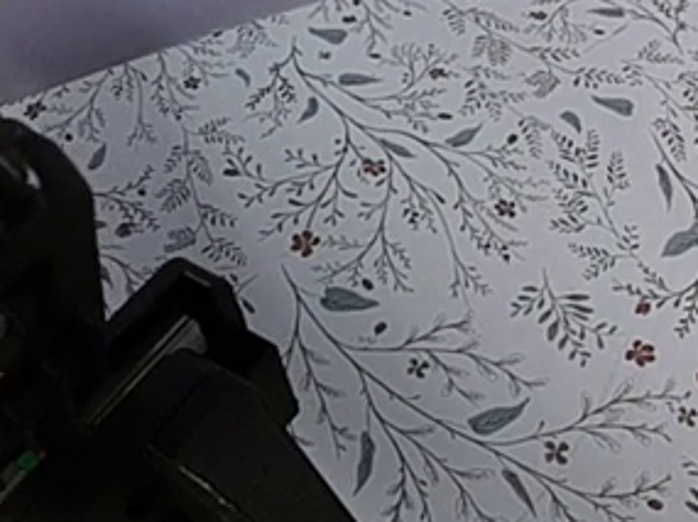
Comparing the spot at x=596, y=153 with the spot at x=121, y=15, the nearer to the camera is the spot at x=596, y=153.
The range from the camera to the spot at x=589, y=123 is 22.1 inches.
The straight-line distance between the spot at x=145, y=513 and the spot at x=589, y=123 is 19.2 inches.
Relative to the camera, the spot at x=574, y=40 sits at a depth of 24.4 inches.
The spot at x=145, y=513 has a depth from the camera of 5.5 inches.
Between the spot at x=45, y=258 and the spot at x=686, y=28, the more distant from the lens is the spot at x=686, y=28.
